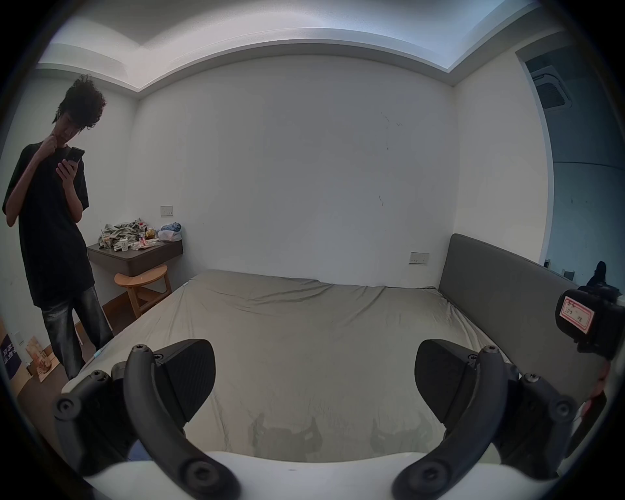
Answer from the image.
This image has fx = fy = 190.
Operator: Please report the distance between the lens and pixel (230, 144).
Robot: 117.5 centimetres.
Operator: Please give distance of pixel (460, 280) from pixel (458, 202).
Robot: 62.3 centimetres.
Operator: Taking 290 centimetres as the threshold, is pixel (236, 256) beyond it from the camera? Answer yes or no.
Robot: No.
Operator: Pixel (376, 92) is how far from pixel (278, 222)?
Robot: 126.9 centimetres.
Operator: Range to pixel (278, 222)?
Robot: 132.4 centimetres.
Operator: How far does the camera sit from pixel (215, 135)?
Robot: 115.6 centimetres.
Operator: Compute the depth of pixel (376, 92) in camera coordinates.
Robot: 101.0 centimetres.
